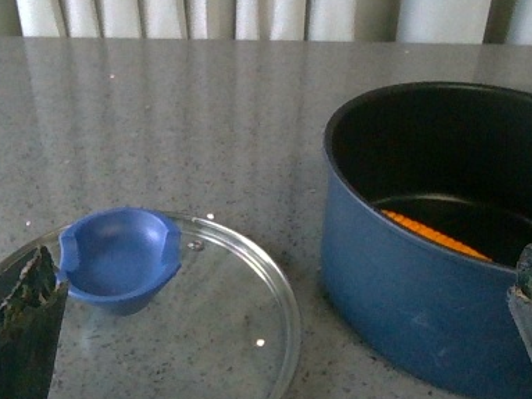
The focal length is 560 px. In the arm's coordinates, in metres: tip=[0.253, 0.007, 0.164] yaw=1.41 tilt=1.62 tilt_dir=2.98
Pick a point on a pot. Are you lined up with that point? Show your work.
Pot: pixel (450, 282)
Spot straight below the gripper: below the image
Offset right in the image ≈ 0.078 m
Offset up in the image ≈ 0.081 m
Image right, in the arm's axes = (cos(yaw), sin(yaw)) = (cos(1.41), sin(1.41)) = (0.160, 0.987)
Image up, in the arm's axes = (-sin(yaw), cos(yaw)) = (-0.987, 0.160)
Move = offset right · image right + offset up · image up = 0.078 · (0.160, 0.987) + 0.081 · (-0.987, 0.160) = (-0.067, 0.090) m
Goal = tip + move = (0.253, 0.007) + (-0.067, 0.090) = (0.186, 0.097) m
Length of the move = √((-0.067)² + 0.090²) = 0.112 m
Lined up (within 0.02 m)? 0.112 ≥ 0.02, so no
